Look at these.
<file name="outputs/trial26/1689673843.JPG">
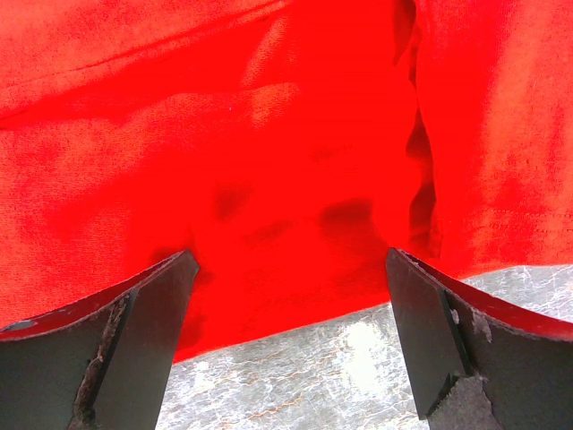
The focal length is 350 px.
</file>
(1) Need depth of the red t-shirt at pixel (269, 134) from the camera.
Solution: 142 millimeters
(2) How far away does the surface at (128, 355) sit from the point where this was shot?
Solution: 92 millimeters
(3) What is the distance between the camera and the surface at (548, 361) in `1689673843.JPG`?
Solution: 55 millimeters
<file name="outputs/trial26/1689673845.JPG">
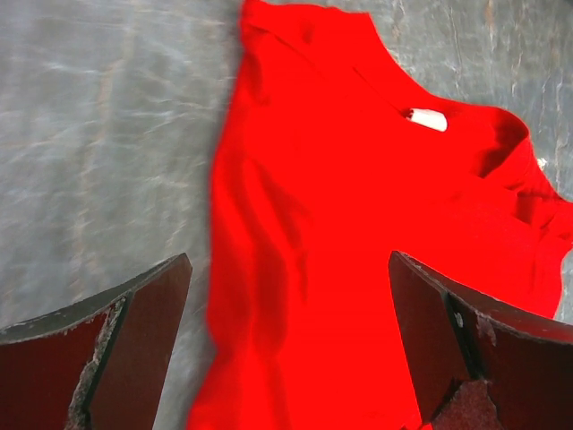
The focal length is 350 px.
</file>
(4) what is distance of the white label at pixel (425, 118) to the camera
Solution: 241 millimeters
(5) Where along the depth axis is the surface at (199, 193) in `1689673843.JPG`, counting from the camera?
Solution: 145 millimeters
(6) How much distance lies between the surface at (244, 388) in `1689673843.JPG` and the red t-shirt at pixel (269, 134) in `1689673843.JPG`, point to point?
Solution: 114 millimeters
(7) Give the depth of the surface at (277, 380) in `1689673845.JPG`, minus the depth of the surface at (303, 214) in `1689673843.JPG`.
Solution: 40 millimeters
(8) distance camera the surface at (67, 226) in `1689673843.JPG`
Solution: 145 millimeters
